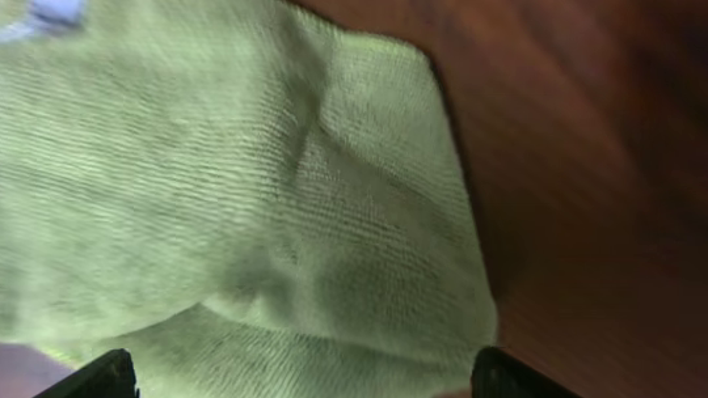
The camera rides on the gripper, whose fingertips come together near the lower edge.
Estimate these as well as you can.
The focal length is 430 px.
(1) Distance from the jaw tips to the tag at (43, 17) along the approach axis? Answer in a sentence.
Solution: The fingertips would come level with the tag at (43, 17) after a forward move of 9.9 cm.
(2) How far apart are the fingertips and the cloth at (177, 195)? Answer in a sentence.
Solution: Measured from the fingertips, the cloth at (177, 195) is 7.6 cm away.
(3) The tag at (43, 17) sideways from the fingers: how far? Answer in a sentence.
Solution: Seen from the wrist camera, the tag at (43, 17) is offset from the fingertips by 9.3 cm to the left.
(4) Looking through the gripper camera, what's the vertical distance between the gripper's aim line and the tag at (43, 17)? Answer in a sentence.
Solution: Looking through the wrist camera, the vertical separation between the gripper's forward line and the tag at (43, 17) is 7.6 cm up.
